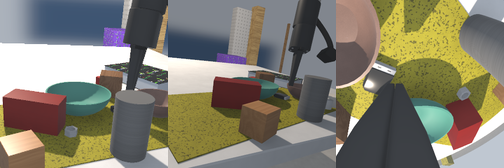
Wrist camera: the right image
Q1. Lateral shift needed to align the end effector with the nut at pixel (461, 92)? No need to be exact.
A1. 9 cm to the right

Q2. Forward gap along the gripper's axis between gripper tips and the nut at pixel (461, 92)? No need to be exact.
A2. approx. 5 cm

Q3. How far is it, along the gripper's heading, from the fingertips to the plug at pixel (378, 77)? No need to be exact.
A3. approx. 3 cm

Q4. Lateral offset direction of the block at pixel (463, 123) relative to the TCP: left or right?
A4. right

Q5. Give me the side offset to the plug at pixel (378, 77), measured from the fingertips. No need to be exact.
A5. 2 cm to the left

